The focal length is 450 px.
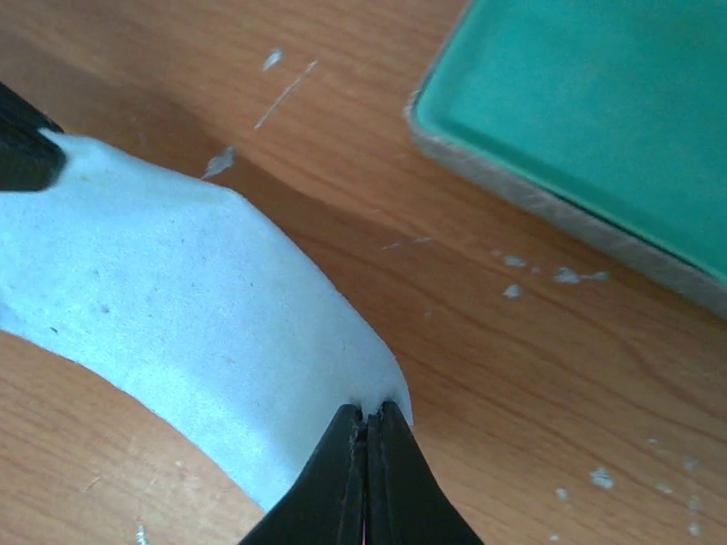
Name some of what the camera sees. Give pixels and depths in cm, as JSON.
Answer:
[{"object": "cloth", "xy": [170, 296], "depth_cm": 10.7}]

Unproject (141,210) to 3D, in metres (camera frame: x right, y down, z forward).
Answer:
(-0.054, -0.014, 0.107)

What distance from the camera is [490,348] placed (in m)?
0.133

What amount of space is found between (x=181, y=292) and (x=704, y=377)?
147 mm

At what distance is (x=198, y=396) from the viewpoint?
0.107m

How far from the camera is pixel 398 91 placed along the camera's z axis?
0.463 feet

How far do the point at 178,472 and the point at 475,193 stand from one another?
0.126 meters

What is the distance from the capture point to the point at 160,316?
10.8 cm

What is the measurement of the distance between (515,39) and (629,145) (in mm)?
48

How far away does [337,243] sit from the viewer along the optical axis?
139mm

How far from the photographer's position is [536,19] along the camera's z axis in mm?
137

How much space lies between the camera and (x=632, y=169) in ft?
0.431

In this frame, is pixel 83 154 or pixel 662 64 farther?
pixel 662 64

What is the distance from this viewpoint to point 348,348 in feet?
0.324

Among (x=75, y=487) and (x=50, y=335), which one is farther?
(x=75, y=487)

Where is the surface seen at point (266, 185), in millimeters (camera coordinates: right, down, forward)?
(-31, -27, 142)
